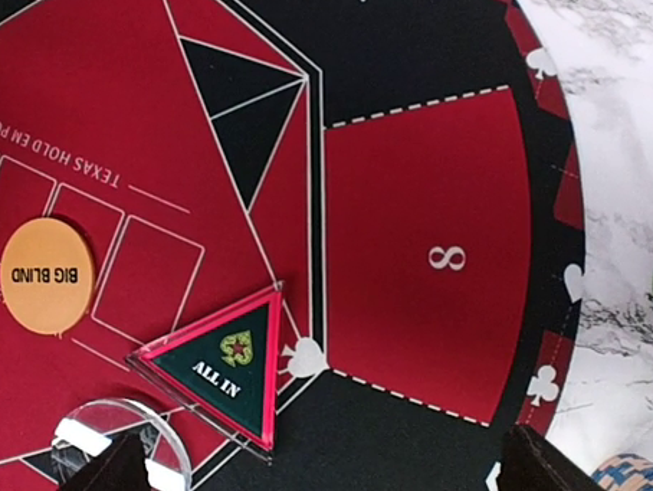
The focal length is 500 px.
Where along the depth axis is the point at (371, 481), counting from the camera?
a: 179 millimetres
b: 83 millimetres
Answer: a
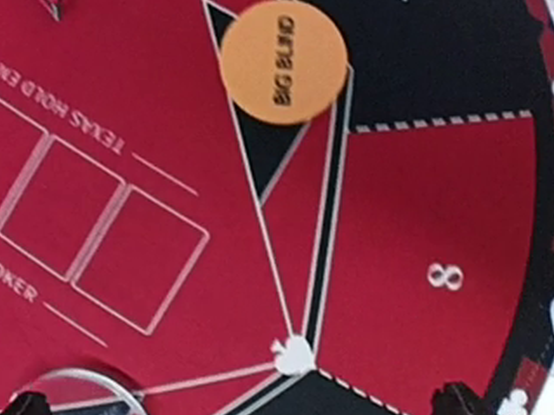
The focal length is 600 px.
Where along the depth axis is the point at (530, 13), counting from the camera?
a: 688 millimetres
b: 398 millimetres
c: 133 millimetres
d: 230 millimetres
Answer: d
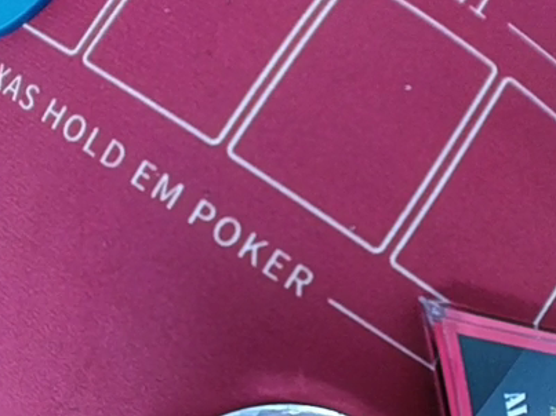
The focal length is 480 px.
Where along the depth axis is the point at (75, 75), counting from the camera?
a: 91 millimetres
b: 46 millimetres
Answer: a
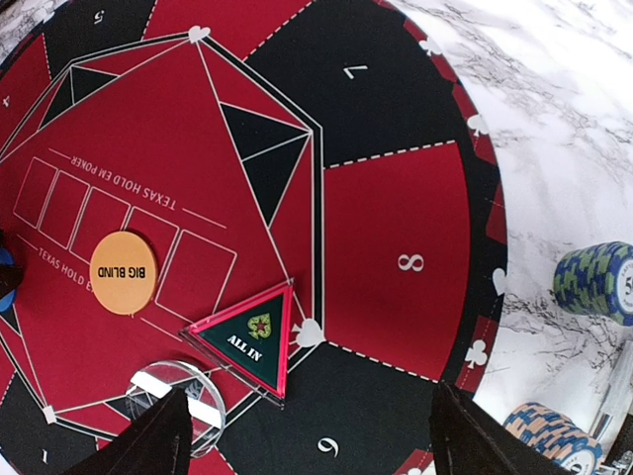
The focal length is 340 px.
Where along the depth axis is the point at (575, 431), counting from the camera?
a: 31 millimetres
b: 59 millimetres
c: 16 millimetres
d: 114 millimetres
Answer: d
